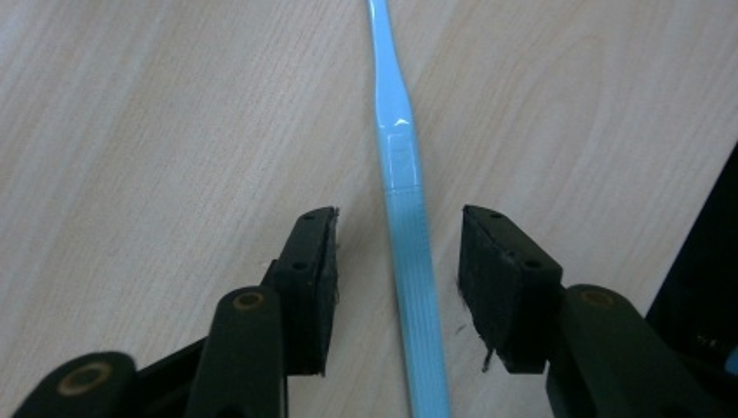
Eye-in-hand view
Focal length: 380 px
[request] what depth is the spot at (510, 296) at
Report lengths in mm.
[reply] 71
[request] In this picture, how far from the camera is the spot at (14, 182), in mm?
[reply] 119
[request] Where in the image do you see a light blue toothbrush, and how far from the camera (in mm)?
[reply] (401, 175), 120 millimeters
